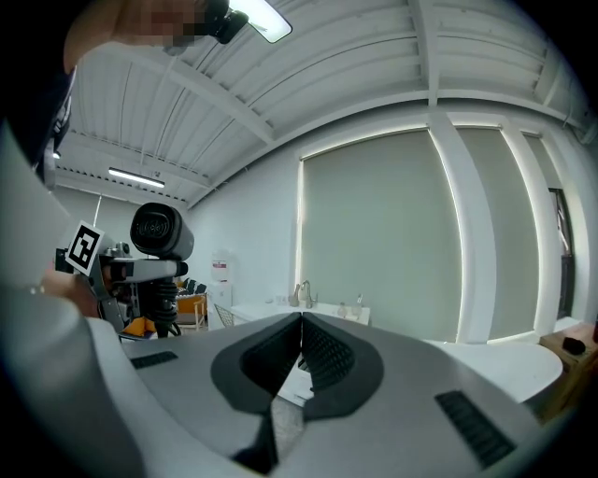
**please estimate depth for point column 329, row 248
[feet]**
Looks like 4.8 ft.

**For this image, determine the depth of the sink counter seen at column 284, row 309. [feet]**
Somewhere near 4.0 ft.

